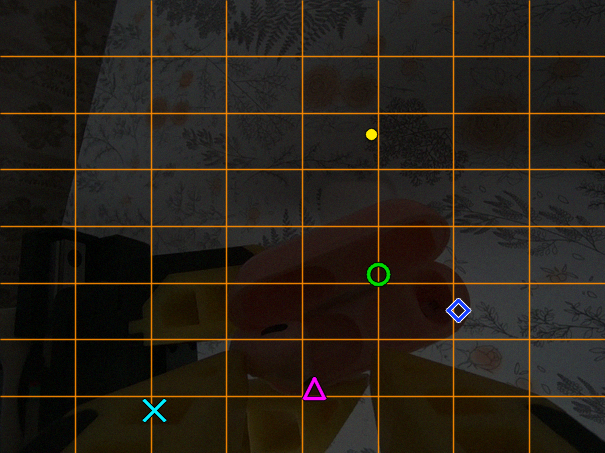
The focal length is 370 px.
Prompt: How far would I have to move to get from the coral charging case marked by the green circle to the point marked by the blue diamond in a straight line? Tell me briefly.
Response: Just about 2.5 centimetres.

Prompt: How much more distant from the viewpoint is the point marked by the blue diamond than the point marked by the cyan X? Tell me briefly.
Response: Close to 2.7 centimetres.

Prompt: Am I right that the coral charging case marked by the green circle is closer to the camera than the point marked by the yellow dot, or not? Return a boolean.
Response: true

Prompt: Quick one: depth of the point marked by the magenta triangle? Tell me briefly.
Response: Approximately 9.9 centimetres.

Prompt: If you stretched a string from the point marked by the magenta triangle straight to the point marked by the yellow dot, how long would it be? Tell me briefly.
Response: 23.9 centimetres or so.

